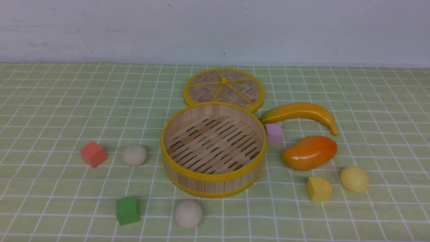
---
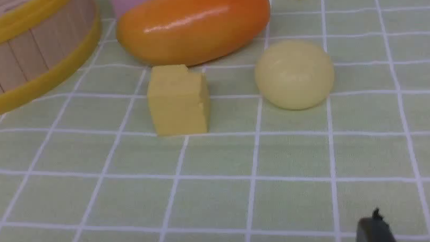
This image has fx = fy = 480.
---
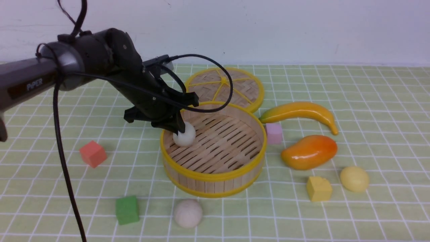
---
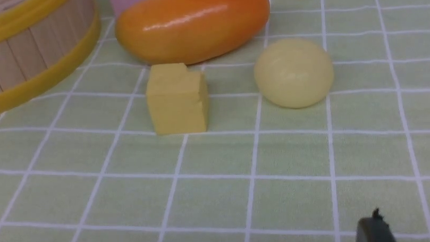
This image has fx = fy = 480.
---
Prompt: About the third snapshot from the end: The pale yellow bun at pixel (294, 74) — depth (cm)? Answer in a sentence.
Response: The depth is 32 centimetres.

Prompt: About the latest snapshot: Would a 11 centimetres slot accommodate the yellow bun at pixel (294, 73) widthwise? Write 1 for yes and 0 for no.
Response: 1

